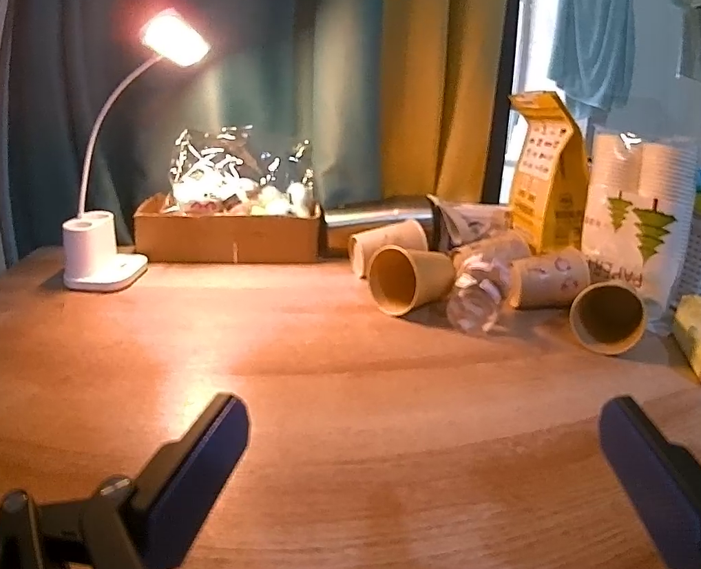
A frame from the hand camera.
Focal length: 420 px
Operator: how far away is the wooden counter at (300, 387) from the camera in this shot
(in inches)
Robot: 12.2 inches.
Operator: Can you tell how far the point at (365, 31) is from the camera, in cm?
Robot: 49.8 centimetres.
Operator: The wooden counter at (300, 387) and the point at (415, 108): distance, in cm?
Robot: 44.1 centimetres.
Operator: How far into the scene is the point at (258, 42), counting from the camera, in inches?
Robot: 22.1 inches.
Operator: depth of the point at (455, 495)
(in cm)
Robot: 21.1 centimetres.
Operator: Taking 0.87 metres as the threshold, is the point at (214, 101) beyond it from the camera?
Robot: Nope.
